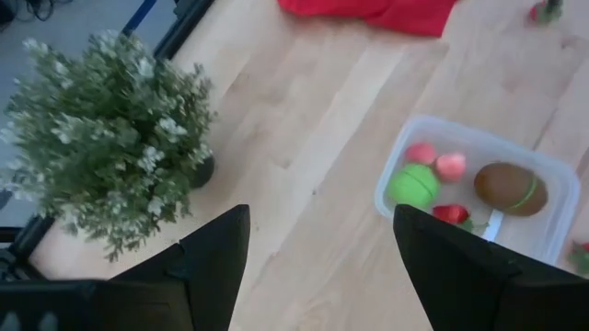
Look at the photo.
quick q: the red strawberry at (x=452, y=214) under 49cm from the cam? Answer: Yes
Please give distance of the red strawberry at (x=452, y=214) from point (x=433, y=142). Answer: 9.1cm
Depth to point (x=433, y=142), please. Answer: 35.7cm
